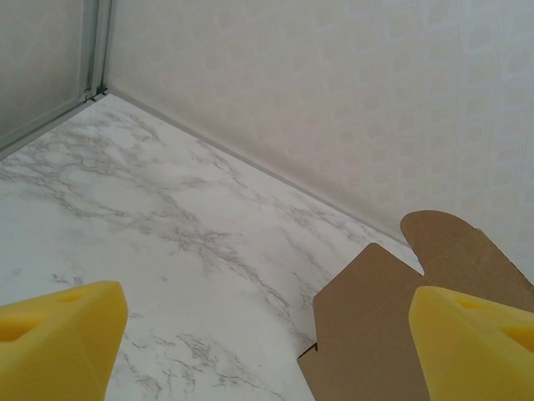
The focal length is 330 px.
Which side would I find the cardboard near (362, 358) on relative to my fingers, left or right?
For the cardboard, it's right.
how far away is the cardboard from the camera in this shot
It's about 31.3 cm away.
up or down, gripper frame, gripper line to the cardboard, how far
Estimate: 21.6 cm down.
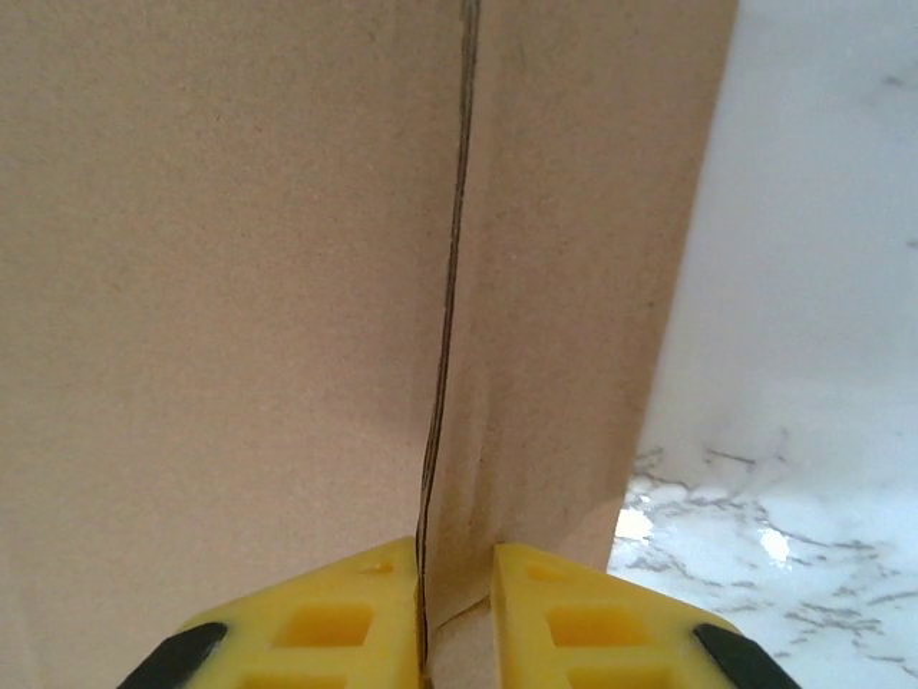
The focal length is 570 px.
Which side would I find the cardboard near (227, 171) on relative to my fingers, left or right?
For the cardboard near (227, 171), it's left.
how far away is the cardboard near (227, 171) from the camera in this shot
It's about 10.6 cm away.
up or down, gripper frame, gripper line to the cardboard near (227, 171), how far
Estimate: 5.8 cm up.
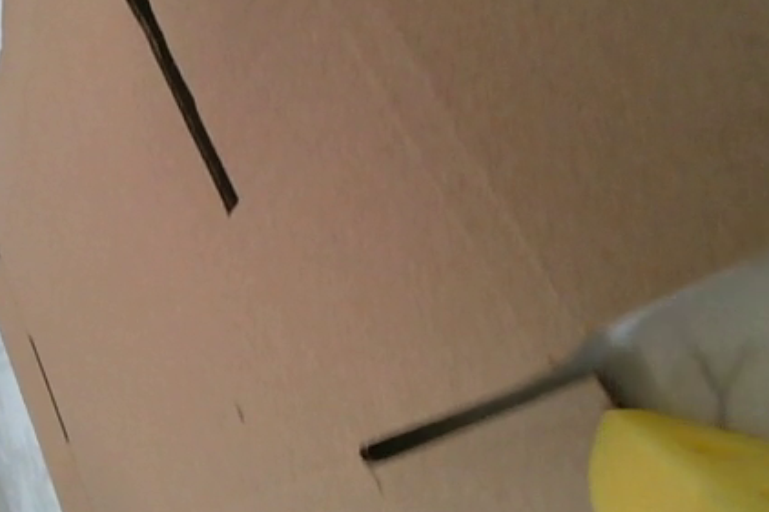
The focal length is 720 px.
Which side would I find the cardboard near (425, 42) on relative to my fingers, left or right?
For the cardboard near (425, 42), it's right.
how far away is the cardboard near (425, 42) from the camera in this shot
It's about 11.2 cm away.
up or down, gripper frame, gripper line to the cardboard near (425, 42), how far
Estimate: 4.2 cm up.
